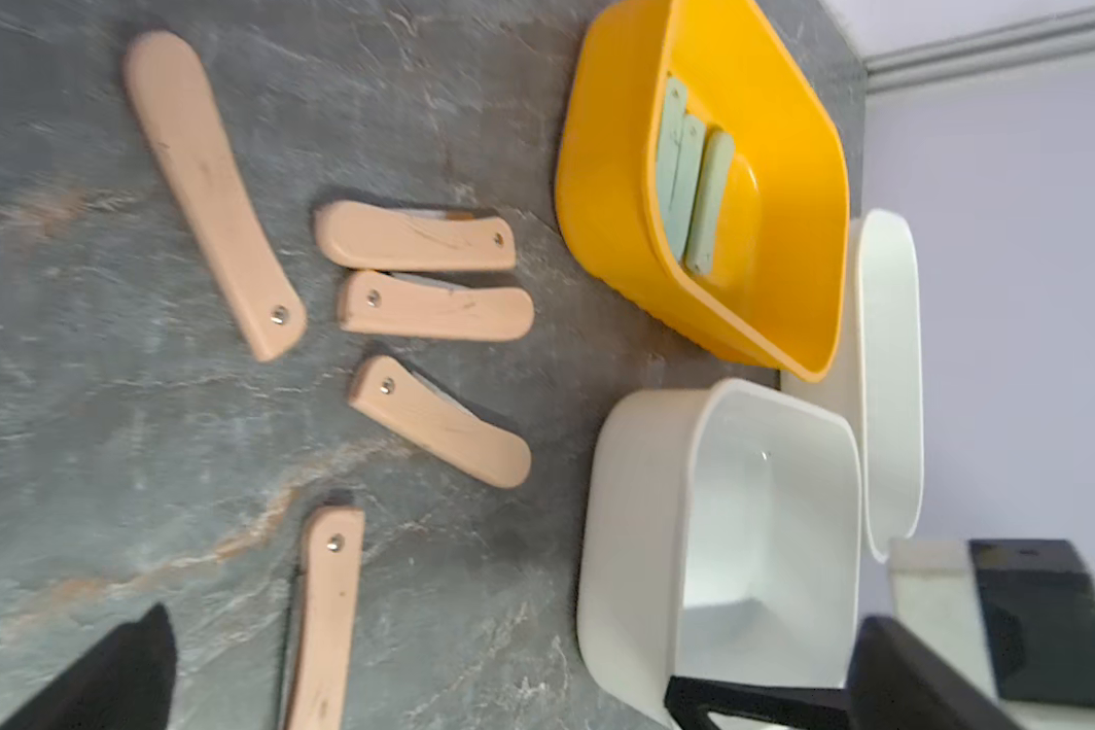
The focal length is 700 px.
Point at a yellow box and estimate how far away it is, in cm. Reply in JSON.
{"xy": [785, 206], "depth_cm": 49.3}
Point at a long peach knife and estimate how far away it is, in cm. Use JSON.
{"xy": [168, 85], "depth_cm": 20.7}
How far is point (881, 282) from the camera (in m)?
0.592
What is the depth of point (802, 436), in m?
0.449
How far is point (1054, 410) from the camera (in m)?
0.630
